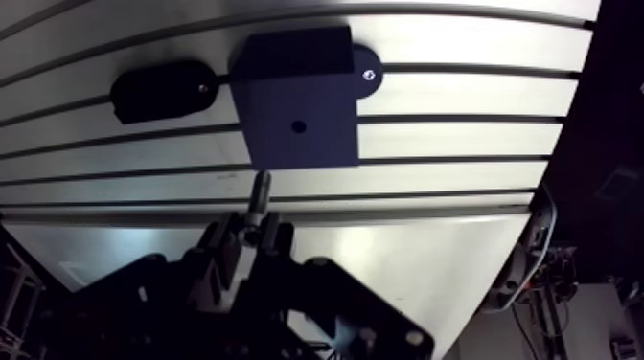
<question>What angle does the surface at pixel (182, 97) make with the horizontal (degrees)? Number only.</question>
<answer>24</answer>
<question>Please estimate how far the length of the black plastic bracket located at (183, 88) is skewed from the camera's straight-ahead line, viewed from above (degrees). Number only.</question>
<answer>86</answer>
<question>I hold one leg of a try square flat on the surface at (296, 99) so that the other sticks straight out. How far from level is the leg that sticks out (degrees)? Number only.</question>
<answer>90</answer>
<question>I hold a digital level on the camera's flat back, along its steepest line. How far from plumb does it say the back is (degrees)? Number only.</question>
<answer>44</answer>
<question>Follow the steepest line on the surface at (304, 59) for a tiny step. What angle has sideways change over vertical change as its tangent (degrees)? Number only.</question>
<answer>0</answer>
